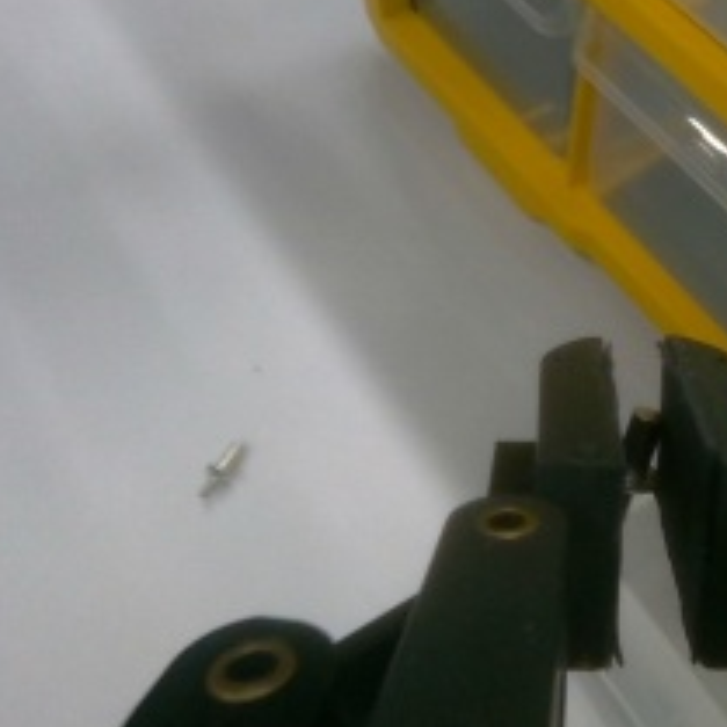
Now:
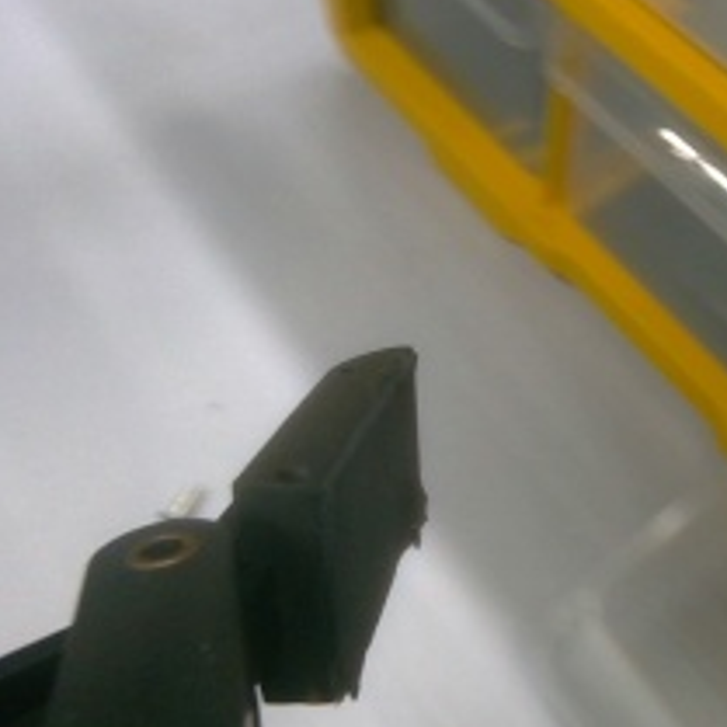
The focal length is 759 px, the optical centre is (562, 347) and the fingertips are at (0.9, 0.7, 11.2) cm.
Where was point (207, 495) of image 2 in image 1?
[248, 450]
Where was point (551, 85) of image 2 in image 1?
[577, 71]
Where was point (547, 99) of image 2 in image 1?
[574, 84]
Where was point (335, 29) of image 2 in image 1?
[372, 14]
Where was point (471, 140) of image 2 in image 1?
[500, 123]
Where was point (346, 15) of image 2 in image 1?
[382, 1]
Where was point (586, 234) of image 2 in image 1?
[607, 214]
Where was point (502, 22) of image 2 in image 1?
[532, 11]
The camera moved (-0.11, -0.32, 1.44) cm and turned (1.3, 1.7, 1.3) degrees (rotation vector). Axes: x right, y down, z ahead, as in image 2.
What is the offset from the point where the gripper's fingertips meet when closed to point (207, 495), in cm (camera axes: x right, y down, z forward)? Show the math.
In image 1: (248, 450)
Lens distortion: small
Without the rotation = (248, 450) rotated by (-1.3, -1.7, -1.3) degrees = (223, 477)
Disparity in y = 477 - 495 = -18 px
Pixels from centre = 477 - 347 = 130 px
Depth = (focal length * move down - pixels from centre * move ahead) / disparity = (759 * (-0.32) - 130 * 1.44) / (-18) = (-242.88 - 187.2) / (-18) = -430.08 / (-18) = 23.9 cm
Right of the camera = (x - centre x) * depth / focal length = (207 - 562) * 23.9 / 759 = -11.2 cm
Down from the camera = (y - centre y) * depth / focal length = (495 - 347) * 23.9 / 759 = 4.7 cm
Offset = (right, down, depth) - fingertips = (-11.2, 4.7, 23.9) - (0.9, 0.7, 11.2) = (-12.1, 4.0, 12.7) cm
Between the fingers? no
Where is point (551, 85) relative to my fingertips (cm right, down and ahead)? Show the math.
In image 1: (577, 71)
Lens distortion: small
Without the rotation = (577, 71) rotated by (-1.3, -1.7, -1.3) degrees = (548, 90)
Disparity in y = 90 - 85 = 5 px, too small to triangulate
Depth by eye: about 23.6 cm
Right of the camera = (x - centre x) * depth / focal length = (551 - 562) * 23.6 / 759 = -0.3 cm
Down from the camera = (y - centre y) * depth / focal length = (85 - 347) * 23.6 / 759 = -8.1 cm
Offset = (right, down, depth) - fingertips = (-0.3, -8.1, 23.6) - (0.9, 0.7, 11.2) = (-1.2, -8.8, 12.4) cm
Between the fingers? no
